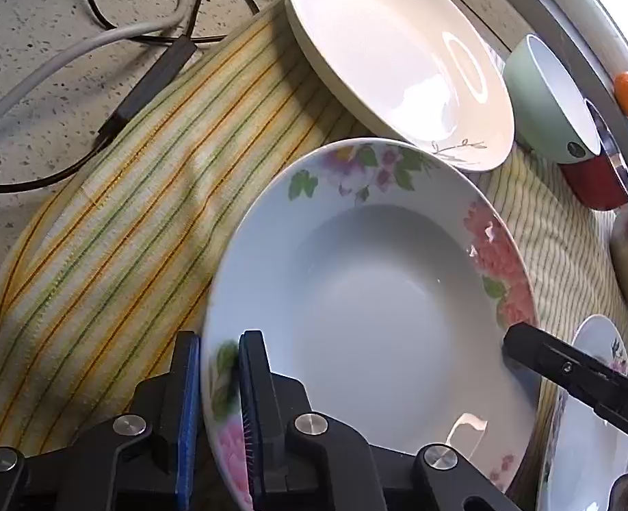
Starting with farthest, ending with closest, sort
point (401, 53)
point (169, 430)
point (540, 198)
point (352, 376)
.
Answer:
point (540, 198) > point (401, 53) > point (352, 376) > point (169, 430)

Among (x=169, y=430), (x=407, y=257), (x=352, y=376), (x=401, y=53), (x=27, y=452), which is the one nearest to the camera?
(x=169, y=430)

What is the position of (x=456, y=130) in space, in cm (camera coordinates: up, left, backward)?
(7.9, -9.7, -25.9)

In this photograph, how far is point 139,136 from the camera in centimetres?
15.1

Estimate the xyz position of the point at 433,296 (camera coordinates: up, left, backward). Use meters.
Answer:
(-0.021, -0.060, -0.203)

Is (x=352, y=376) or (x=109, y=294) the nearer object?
(x=109, y=294)

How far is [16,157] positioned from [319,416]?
0.17 m

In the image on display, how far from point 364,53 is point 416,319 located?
0.16 m

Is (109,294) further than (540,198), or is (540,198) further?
(540,198)

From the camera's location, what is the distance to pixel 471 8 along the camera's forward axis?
46.4cm

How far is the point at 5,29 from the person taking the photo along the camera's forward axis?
6.18 inches

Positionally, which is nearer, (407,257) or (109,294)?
(109,294)

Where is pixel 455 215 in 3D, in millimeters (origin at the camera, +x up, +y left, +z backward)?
(19, -71, -200)

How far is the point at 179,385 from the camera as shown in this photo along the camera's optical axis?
93 mm

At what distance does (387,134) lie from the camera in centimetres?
19.3

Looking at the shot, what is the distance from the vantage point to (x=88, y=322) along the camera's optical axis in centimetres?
12.6

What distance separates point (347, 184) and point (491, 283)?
0.323ft

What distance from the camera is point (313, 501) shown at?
0.231 ft

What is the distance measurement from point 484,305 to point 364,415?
85 mm

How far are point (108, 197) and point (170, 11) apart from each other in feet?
0.50

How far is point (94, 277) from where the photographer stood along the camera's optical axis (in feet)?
0.43

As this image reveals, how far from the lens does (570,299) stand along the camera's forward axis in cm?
30.3

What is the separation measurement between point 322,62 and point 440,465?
0.17 metres
